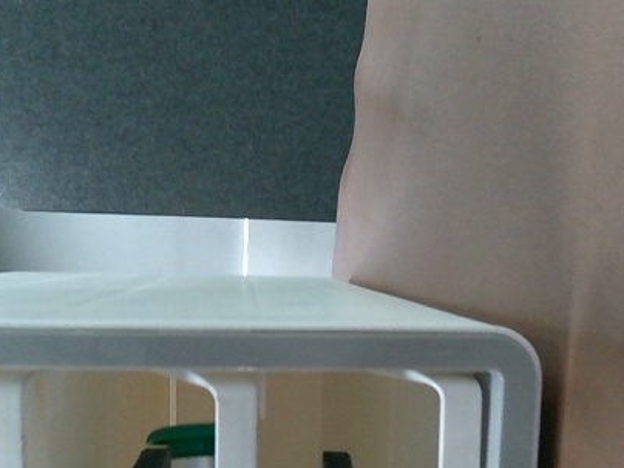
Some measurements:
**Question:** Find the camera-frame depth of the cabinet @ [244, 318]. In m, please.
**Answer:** The cabinet @ [244, 318] sits about 0.174 m away.

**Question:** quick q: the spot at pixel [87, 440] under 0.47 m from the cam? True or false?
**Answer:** True.

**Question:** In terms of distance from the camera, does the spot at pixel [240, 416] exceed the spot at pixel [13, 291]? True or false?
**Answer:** False.

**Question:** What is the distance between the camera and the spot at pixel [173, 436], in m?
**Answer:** Maybe 0.207 m.

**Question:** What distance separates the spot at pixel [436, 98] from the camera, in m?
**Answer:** Maybe 0.311 m.

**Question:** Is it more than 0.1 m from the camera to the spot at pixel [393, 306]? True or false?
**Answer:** True.

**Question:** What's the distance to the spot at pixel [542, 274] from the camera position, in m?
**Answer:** It's about 0.190 m away.

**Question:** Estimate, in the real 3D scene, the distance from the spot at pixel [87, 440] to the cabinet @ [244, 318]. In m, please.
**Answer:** I get 0.077 m.

